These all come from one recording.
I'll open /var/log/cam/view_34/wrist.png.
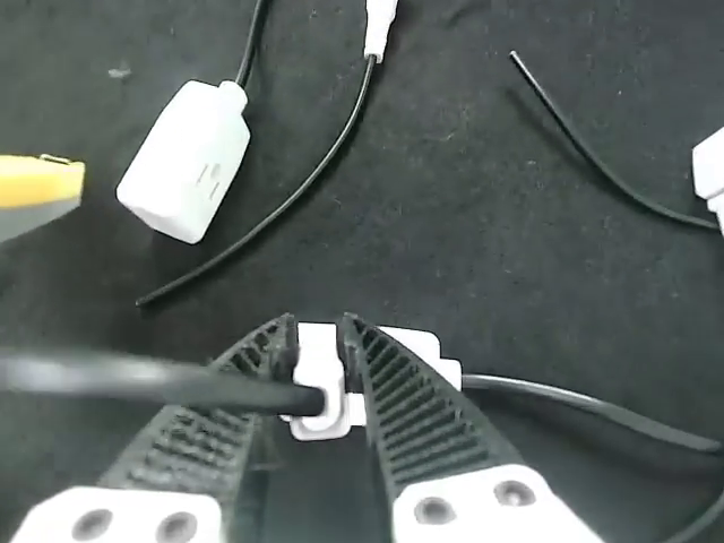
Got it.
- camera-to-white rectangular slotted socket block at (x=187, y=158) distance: 16.3 cm
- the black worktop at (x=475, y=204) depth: 18.3 cm
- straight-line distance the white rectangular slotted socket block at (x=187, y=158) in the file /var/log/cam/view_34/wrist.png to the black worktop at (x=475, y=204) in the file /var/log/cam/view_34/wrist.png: 9.9 cm
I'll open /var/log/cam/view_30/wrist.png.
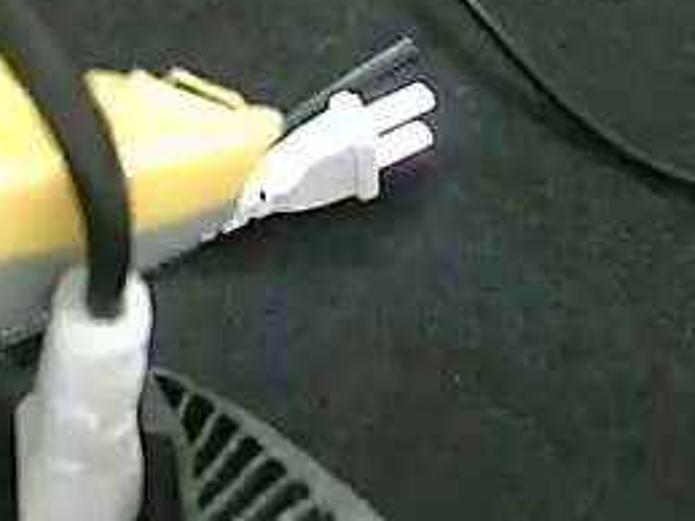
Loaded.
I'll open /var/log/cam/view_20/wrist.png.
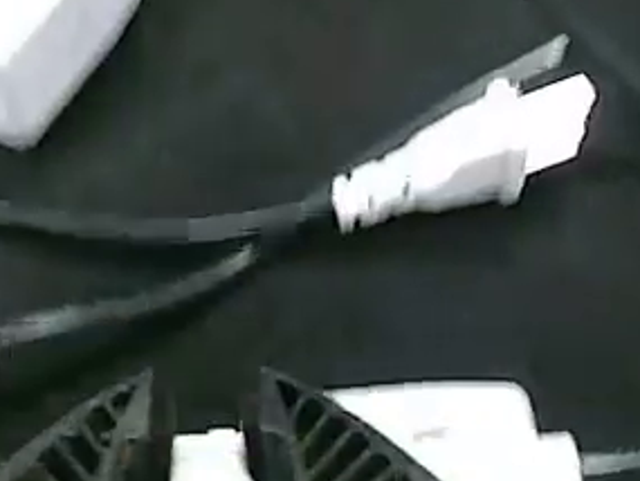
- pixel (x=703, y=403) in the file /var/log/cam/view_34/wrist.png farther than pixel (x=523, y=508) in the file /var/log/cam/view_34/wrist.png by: 8.9 cm
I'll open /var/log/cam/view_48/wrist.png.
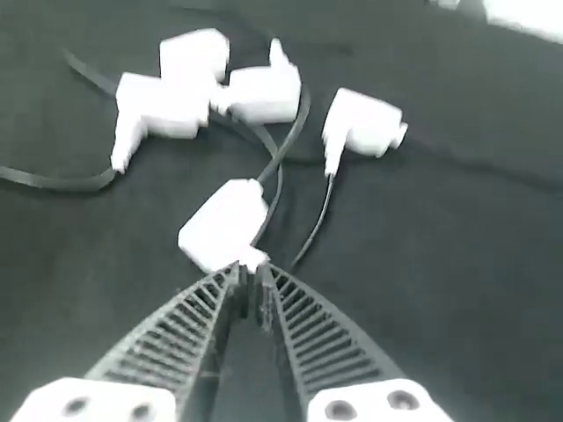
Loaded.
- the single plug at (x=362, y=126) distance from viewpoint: 27.1 cm
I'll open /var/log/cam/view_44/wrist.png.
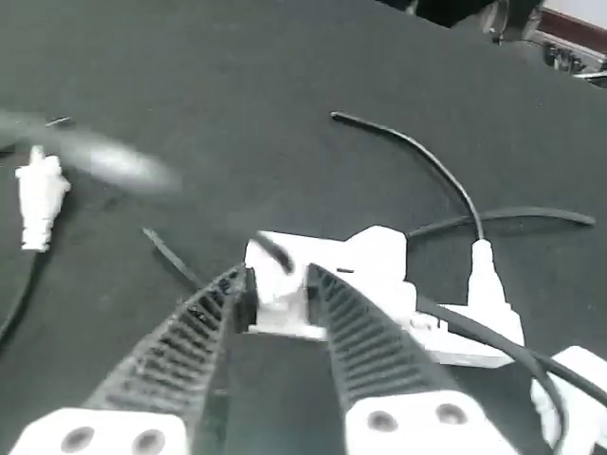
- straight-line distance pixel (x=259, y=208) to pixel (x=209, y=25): 14.3 cm
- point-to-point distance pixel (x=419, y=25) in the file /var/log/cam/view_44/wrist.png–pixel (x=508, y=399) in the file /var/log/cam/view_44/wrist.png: 24.8 cm
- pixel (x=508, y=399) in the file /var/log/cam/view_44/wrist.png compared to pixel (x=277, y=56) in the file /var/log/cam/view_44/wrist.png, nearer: pixel (x=508, y=399) in the file /var/log/cam/view_44/wrist.png
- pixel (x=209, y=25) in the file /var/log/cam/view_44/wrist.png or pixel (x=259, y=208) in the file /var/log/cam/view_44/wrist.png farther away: pixel (x=209, y=25) in the file /var/log/cam/view_44/wrist.png
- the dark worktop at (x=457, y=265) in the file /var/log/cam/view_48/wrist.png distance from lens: 25.1 cm
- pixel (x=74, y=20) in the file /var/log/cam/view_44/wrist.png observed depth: 28.1 cm
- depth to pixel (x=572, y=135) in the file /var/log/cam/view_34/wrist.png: 18.3 cm
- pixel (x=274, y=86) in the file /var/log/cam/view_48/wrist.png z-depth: 27.7 cm
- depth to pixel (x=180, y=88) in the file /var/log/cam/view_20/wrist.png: 21.4 cm
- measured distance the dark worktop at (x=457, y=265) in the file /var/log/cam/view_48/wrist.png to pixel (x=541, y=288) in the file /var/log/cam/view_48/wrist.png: 5.6 cm
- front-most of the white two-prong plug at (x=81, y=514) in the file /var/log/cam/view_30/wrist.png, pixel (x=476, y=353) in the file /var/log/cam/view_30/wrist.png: the white two-prong plug at (x=81, y=514) in the file /var/log/cam/view_30/wrist.png
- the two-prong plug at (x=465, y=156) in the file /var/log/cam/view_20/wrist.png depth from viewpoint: 19.6 cm
